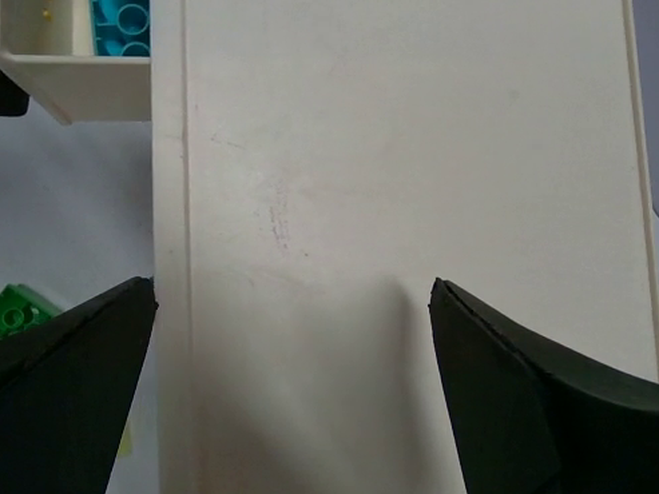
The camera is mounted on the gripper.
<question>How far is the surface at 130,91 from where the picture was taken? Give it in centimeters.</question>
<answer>Roughly 18.3 centimeters from the viewpoint.</answer>
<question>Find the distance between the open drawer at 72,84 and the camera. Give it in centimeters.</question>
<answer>Roughly 17.4 centimeters.</answer>
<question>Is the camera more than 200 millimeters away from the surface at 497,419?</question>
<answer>No.</answer>
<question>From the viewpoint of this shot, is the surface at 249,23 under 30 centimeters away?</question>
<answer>Yes.</answer>
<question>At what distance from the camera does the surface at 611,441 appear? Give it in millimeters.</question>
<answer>The camera is 63 millimeters from the surface at 611,441.</answer>
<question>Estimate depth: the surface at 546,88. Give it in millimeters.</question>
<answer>Roughly 183 millimeters from the viewpoint.</answer>
